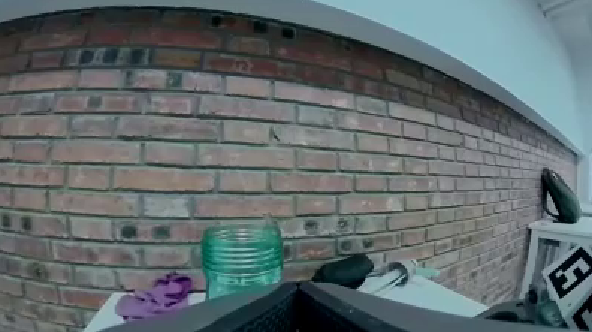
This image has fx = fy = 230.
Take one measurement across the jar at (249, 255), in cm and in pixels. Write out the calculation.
Real size ≈ 5.8 cm
Endpoints: (204, 263), (281, 251)
Size in pixels = √((281 − 204)² + (263 − 251)²) = 78 px
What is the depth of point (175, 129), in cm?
47.2
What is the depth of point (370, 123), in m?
0.638
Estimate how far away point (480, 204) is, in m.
0.839
